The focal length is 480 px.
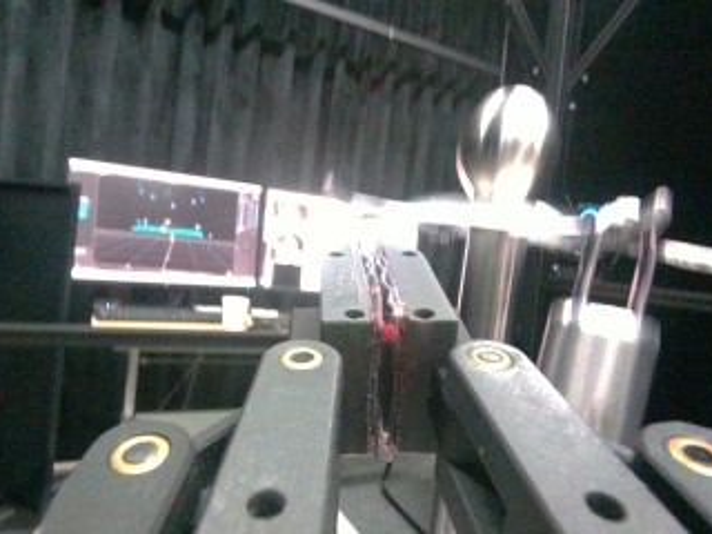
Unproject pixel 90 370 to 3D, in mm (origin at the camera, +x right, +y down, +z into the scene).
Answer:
(-1053, 409, 1834)

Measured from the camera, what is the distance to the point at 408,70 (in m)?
2.436

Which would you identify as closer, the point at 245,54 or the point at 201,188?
the point at 201,188

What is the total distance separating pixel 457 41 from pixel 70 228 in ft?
6.892

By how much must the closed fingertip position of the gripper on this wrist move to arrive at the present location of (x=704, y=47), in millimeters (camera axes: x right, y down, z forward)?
(846, -538, 1123)

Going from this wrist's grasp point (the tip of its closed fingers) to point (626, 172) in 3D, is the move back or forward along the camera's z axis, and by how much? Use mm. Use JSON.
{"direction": "forward", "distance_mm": 1260}

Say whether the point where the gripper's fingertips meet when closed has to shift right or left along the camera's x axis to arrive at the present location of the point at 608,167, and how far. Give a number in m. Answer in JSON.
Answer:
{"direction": "right", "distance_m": 0.712}

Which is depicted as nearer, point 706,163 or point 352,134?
point 706,163

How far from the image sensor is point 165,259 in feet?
5.001

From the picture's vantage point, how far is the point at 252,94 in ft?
6.782

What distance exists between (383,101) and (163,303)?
4.758 ft

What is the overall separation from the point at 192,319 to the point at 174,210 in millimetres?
380

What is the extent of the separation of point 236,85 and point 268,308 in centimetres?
99.0

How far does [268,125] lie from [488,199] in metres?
2.081

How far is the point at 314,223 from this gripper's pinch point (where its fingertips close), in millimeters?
1689

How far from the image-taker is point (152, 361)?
1.809 meters

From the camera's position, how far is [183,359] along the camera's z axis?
1.879 metres

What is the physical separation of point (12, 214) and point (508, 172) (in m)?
1.763

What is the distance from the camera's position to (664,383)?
1.236 meters

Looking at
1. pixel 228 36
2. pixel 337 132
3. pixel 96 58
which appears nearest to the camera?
pixel 96 58

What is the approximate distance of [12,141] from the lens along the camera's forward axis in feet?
5.433

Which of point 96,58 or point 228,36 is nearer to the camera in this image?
point 96,58

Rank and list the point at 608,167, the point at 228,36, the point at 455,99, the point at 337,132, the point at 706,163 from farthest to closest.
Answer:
the point at 455,99, the point at 337,132, the point at 228,36, the point at 608,167, the point at 706,163

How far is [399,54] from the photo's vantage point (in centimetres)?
240.6

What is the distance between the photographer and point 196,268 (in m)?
1.576

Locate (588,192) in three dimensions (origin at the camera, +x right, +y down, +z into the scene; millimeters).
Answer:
(681, -220, 1469)

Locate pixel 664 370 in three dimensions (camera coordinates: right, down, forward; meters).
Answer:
(0.757, 0.255, 1.238)
